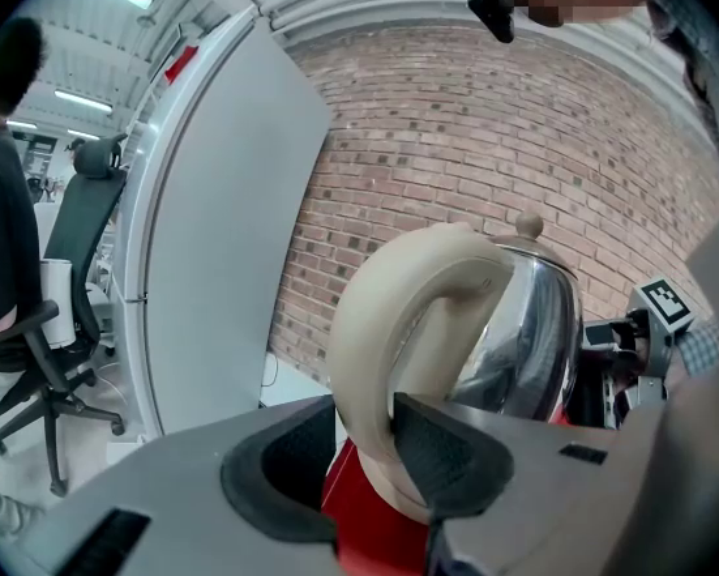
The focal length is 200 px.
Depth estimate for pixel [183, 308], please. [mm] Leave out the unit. 443
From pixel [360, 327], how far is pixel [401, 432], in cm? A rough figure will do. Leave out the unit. 6
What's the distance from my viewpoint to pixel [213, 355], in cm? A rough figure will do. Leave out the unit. 57
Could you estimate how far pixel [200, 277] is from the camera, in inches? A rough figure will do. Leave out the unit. 19
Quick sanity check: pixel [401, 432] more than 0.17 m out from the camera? no
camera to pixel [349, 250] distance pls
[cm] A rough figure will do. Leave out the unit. 74
